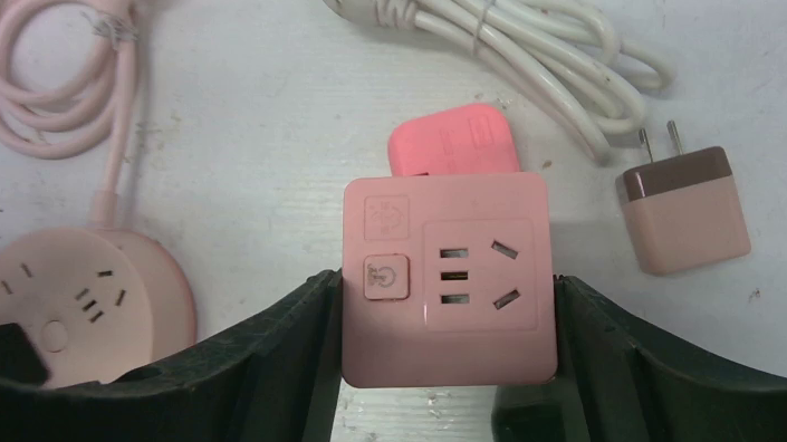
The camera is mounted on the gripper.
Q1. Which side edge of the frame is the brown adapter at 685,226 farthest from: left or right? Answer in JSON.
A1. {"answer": "left"}

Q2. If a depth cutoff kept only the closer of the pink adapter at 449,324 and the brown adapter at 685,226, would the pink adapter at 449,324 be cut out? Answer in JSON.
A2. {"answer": "no"}

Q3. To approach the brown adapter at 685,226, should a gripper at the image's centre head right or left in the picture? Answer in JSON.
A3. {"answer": "right"}

